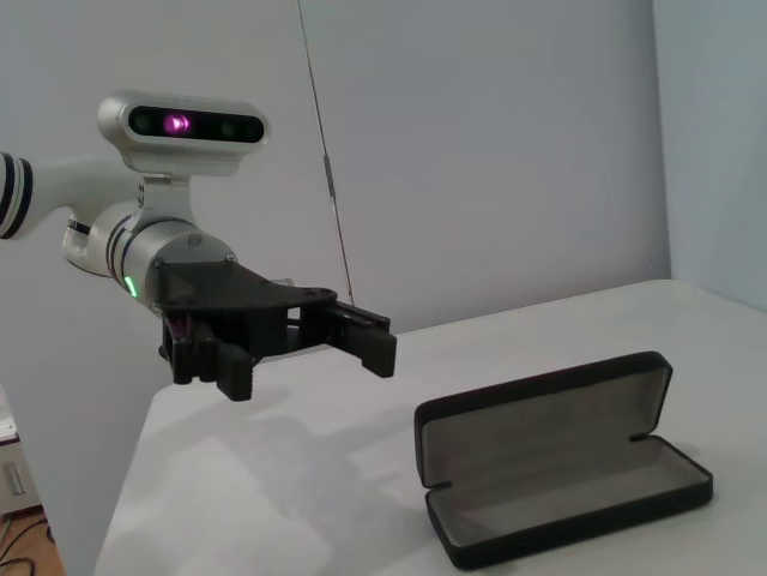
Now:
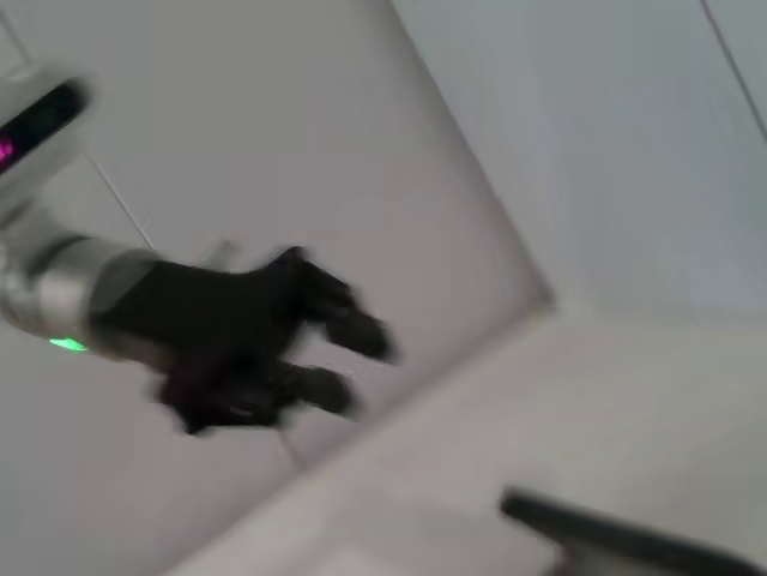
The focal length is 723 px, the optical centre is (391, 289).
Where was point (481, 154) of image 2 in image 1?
[663, 56]
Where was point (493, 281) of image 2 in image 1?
[616, 196]
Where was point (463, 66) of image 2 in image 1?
out of view
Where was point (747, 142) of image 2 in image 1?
out of view
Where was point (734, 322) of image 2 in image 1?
out of view
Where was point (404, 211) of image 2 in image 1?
[557, 89]
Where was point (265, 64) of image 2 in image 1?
out of view
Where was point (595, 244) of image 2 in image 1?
[748, 189]
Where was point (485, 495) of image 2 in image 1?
hidden
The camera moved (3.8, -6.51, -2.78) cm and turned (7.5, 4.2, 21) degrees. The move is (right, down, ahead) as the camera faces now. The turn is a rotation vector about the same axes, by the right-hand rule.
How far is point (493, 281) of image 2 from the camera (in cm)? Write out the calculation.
Match in image 1: (616, 196)
Lens distortion: small
Without the rotation = (616, 196) rotated by (-7.5, -4.2, -21) degrees = (528, 228)
Disparity in y = 228 - 281 = -53 px
Pixels from centre = 228 - 289 = -61 px
Depth = (focal length * move down - pixels from centre * move ahead) / disparity = (723 * (-6.51) - (-61) * (-2.78)) / (-53) = (-4706.73 - 169.58) / (-53) = -4876.31 / (-53) = 92.0 cm
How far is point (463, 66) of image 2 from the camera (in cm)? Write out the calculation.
Match in image 1: out of view, so can't triangulate
Depth by eye: about 82.6 cm
